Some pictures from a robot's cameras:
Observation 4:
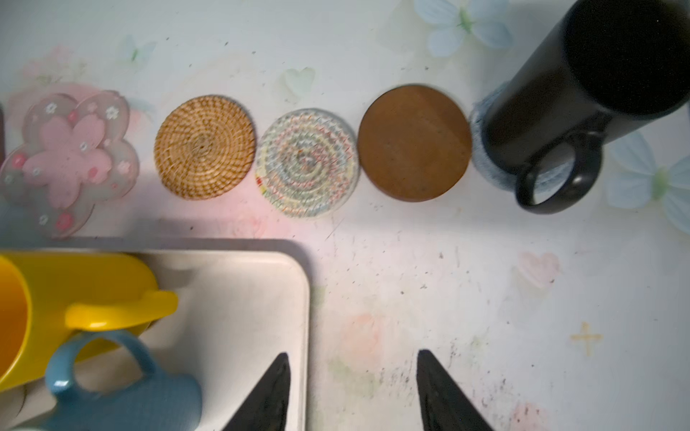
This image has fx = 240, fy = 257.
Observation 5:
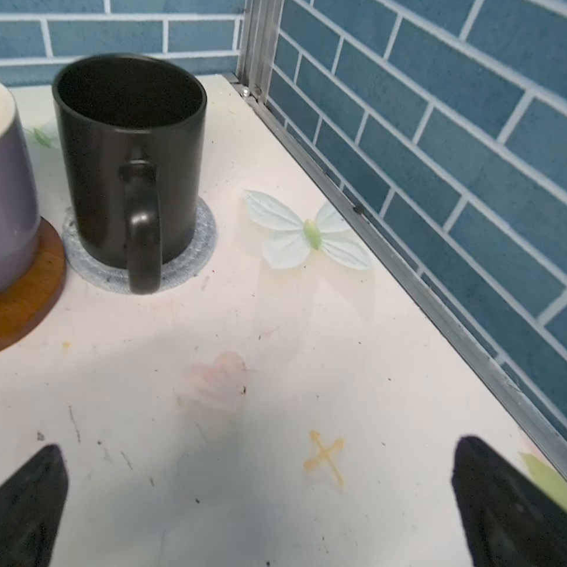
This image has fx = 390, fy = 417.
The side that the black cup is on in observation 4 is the right.
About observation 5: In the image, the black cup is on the left.
